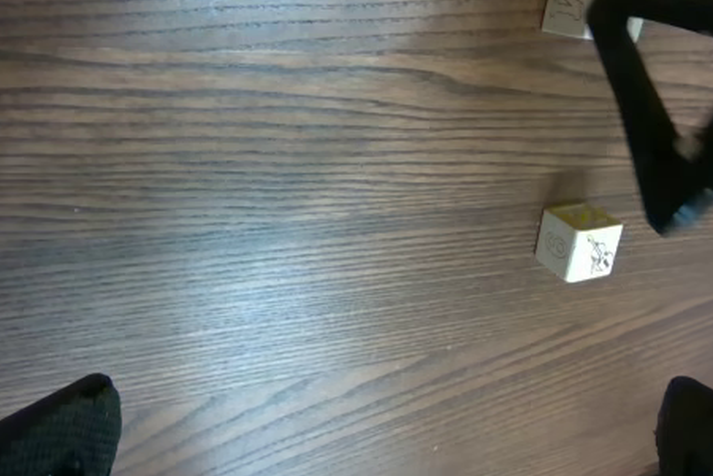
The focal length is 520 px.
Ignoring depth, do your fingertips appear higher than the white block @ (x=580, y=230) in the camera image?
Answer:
no
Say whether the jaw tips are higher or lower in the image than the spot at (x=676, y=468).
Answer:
higher
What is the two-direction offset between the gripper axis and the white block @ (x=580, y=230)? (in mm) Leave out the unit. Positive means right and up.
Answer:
[100, -44]
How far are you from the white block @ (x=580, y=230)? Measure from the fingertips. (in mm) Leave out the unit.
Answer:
191
